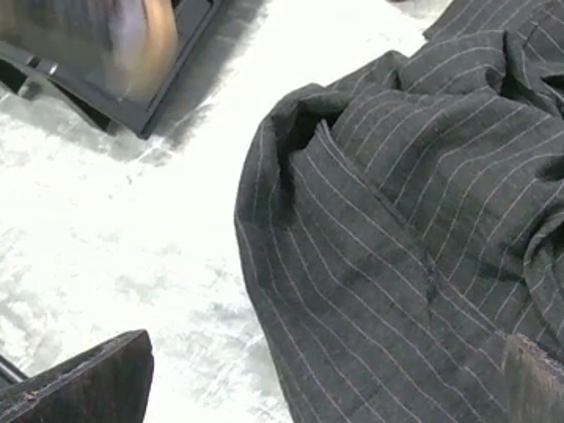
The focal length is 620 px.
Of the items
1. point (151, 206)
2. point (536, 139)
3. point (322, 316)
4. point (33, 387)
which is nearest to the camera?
point (33, 387)

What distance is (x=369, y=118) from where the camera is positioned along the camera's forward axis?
332mm

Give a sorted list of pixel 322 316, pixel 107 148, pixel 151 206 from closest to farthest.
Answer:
1. pixel 322 316
2. pixel 151 206
3. pixel 107 148

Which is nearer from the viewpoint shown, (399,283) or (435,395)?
(435,395)

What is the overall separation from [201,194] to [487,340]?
0.213 metres

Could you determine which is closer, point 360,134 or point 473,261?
point 473,261

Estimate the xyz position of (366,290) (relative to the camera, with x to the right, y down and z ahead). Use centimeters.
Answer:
(4.4, 4.1, 31.7)

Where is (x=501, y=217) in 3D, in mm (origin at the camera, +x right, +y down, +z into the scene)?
(105, 3, 288)

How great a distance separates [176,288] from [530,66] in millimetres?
247

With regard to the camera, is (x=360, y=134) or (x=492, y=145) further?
(x=360, y=134)

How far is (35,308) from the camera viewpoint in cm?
42.7

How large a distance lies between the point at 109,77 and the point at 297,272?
0.176m

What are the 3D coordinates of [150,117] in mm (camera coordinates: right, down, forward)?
(-84, -60, 419)

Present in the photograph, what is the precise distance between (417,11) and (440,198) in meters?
0.167

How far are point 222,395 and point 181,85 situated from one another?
22.6 cm

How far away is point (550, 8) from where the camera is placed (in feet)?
1.235

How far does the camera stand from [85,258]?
43.0 cm

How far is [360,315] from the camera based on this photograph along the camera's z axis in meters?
0.314

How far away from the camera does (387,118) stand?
325 millimetres

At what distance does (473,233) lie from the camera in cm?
30.4

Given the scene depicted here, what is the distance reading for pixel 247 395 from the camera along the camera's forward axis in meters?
0.352

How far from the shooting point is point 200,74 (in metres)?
0.462
